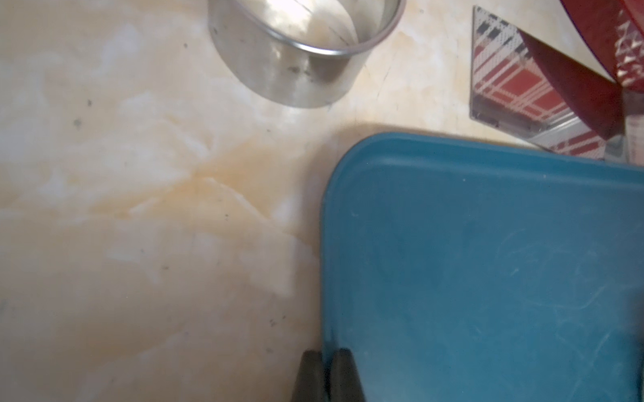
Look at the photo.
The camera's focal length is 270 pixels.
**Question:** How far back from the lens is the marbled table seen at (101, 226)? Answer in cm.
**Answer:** 8.9 centimetres.

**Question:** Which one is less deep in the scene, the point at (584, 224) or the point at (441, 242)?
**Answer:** The point at (441, 242).

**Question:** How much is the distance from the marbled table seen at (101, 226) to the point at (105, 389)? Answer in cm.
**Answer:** 4.7 centimetres.

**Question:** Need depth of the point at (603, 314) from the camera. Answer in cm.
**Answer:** 14.3 centimetres.

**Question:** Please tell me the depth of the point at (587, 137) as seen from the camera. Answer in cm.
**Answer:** 17.8 centimetres.

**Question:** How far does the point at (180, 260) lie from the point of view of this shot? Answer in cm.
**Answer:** 9.3 centimetres.

